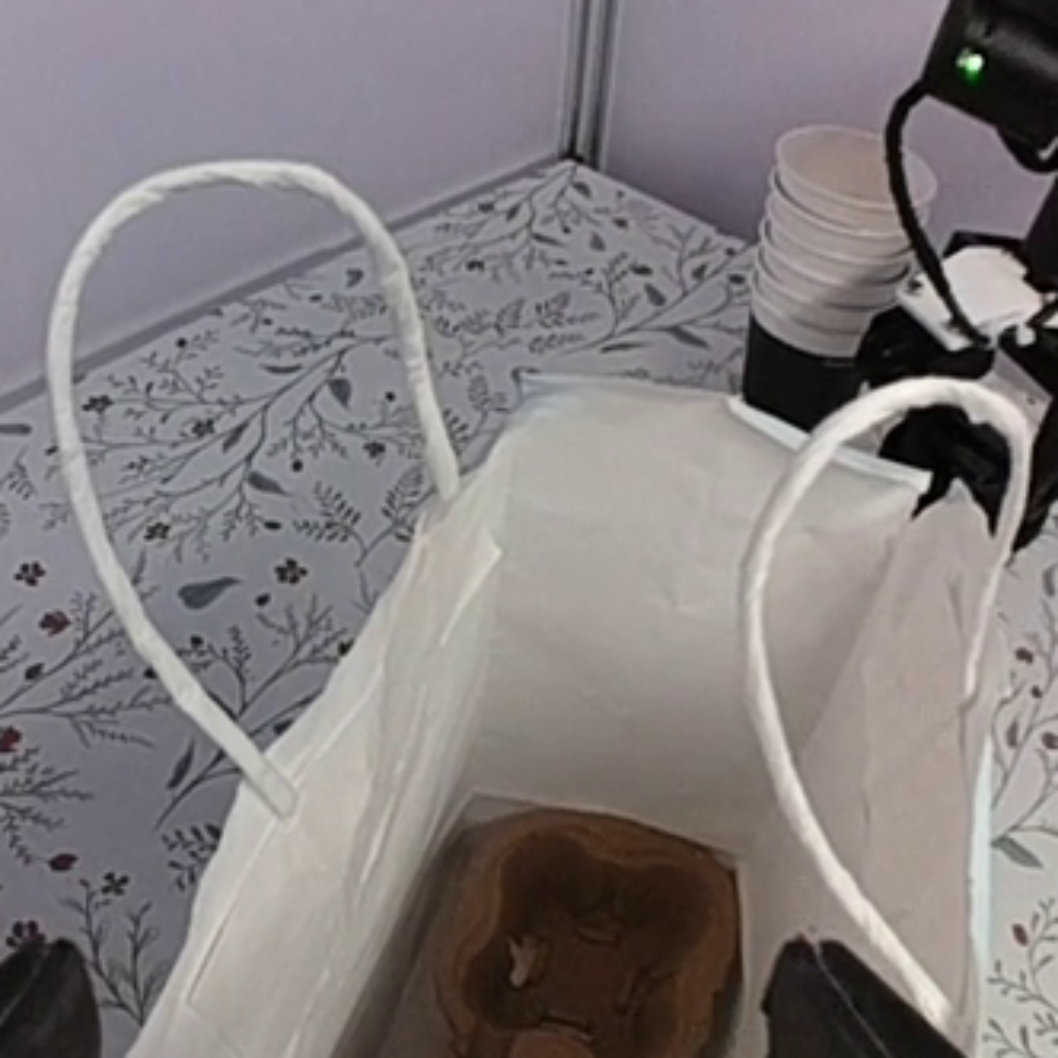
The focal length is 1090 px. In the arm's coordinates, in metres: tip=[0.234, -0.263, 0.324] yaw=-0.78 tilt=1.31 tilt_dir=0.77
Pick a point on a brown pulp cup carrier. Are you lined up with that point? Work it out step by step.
Brown pulp cup carrier: at (549, 979)
Where the gripper would land, going straight down: below the image
Error right in the image ≈ 0.063 m
Error up in the image ≈ 0.126 m
Image right, in the arm's axes = (cos(yaw), sin(yaw)) = (cos(-0.78), sin(-0.78)) = (0.711, -0.703)
Image up, in the arm's axes = (-sin(yaw), cos(yaw)) = (0.703, 0.711)
Move = error right * image right + error up * image up = 0.063 * (0.711, -0.703) + 0.126 * (0.703, 0.711) = (0.133, 0.045) m
Goal = tip + move = (0.234, -0.263) + (0.133, 0.045) = (0.367, -0.218) m
Distance to move = sqrt(0.133^2 + 0.045^2) = 0.140 m
Lined up (within 0.02 m)? 0.140 >= 0.02, so no
